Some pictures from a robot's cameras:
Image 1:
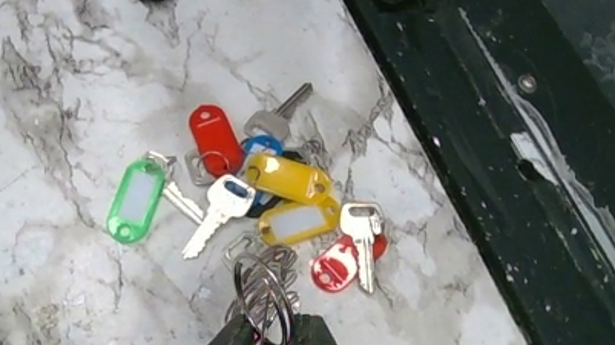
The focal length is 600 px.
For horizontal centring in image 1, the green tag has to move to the right.
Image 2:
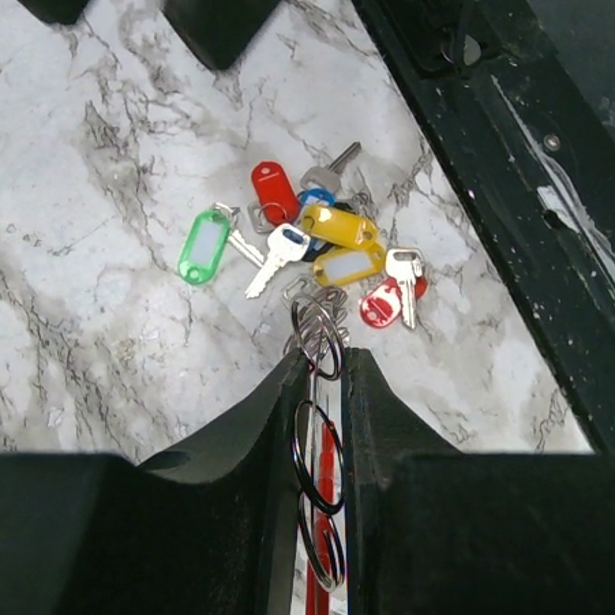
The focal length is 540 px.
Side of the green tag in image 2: left.
